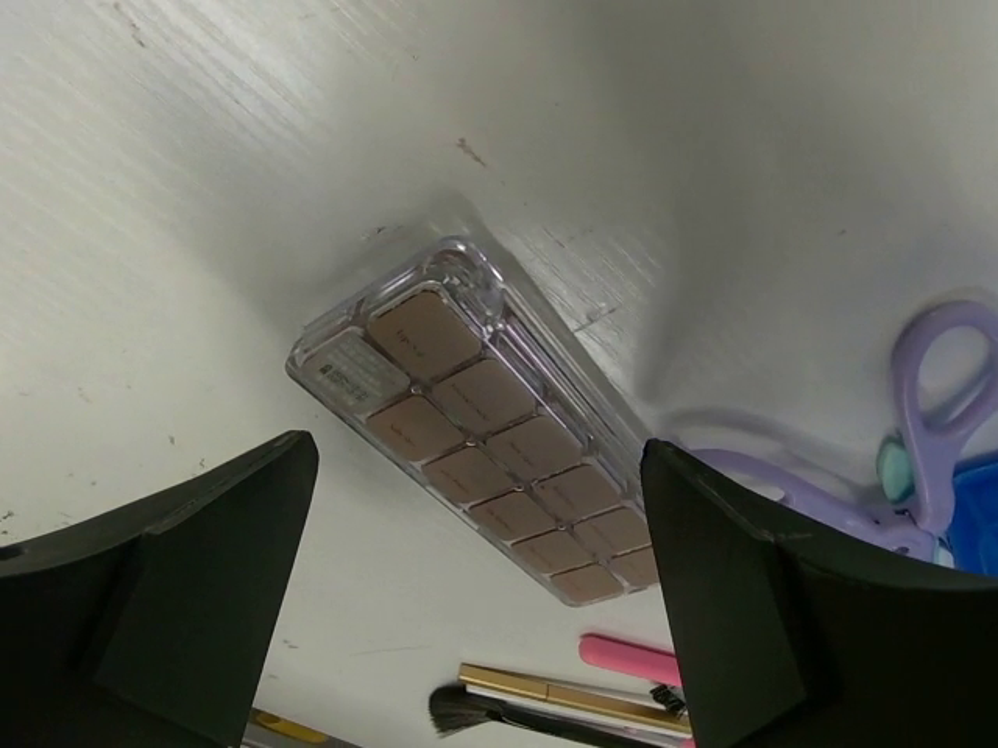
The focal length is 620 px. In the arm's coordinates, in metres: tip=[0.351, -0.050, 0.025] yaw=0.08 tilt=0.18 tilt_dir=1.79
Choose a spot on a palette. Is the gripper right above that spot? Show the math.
Palette: at (448, 362)
Where the gripper would land: (474, 446)
Gap right in the image ≈ -0.005 m
Gap up in the image ≈ 0.027 m
Image right, in the arm's axes = (cos(yaw), sin(yaw)) = (cos(0.08), sin(0.08)) = (0.997, 0.080)
Image up, in the arm's axes = (-sin(yaw), cos(yaw)) = (-0.080, 0.997)
Move = gap right × image right + gap up × image up = -0.005 × (0.997, 0.080) + 0.027 × (-0.080, 0.997) = (-0.007, 0.027) m
Goal = tip + move = (0.351, -0.050) + (-0.007, 0.027) = (0.344, -0.023) m
Distance to move = √((-0.007)² + 0.027²) = 0.028 m
Lined up (within 0.02 m)? 0.028 ≥ 0.02, so no
